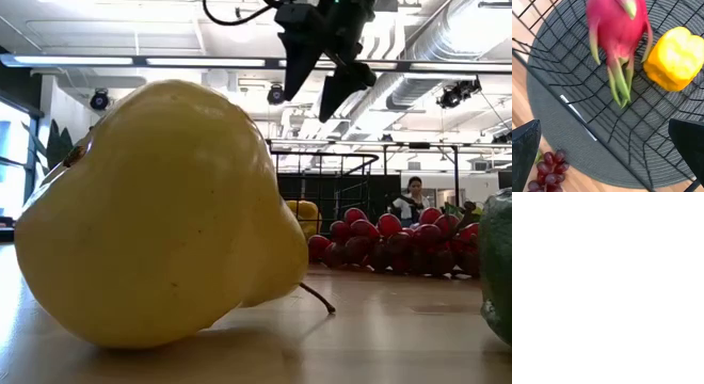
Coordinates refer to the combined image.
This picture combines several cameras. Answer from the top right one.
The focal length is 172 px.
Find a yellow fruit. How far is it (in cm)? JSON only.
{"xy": [677, 55], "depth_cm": 22.6}
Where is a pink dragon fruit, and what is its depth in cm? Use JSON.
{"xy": [618, 27], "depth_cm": 22.8}
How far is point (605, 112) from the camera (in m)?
0.297
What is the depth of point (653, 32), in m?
0.302
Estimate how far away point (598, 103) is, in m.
0.299
